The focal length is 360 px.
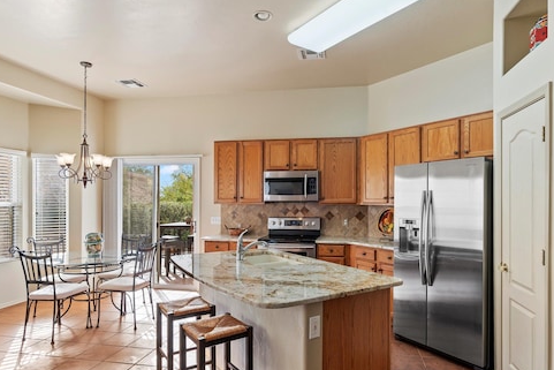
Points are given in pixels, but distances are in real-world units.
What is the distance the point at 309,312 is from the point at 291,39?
2568 millimetres

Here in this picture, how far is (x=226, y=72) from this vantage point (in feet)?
15.2

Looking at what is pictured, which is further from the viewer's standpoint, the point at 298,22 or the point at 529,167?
the point at 298,22

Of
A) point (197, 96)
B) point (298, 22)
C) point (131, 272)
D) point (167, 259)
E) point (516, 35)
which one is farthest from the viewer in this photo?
point (197, 96)

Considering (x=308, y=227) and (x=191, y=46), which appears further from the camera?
(x=308, y=227)

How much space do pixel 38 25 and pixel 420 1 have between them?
335 centimetres

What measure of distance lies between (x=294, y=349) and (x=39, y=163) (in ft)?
16.3

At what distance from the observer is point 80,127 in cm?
543

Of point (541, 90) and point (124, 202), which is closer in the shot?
point (541, 90)

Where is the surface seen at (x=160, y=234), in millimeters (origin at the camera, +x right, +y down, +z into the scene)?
(-1839, 797, 5731)

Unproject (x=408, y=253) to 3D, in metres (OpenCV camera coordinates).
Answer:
(1.29, 0.67, 3.44)

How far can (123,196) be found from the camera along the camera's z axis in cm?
582

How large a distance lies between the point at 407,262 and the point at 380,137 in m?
1.71

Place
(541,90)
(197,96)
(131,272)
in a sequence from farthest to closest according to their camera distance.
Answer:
(197,96) → (131,272) → (541,90)

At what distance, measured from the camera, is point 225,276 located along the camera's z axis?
234 centimetres

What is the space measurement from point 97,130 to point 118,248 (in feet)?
6.09

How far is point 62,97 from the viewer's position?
16.7 ft

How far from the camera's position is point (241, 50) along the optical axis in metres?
3.93

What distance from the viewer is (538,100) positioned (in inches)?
85.5

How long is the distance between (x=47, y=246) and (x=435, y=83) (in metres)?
5.32

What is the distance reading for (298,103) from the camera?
17.5ft

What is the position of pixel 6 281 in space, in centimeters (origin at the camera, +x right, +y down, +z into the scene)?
(-355, 128, 478)

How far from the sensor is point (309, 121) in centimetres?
527
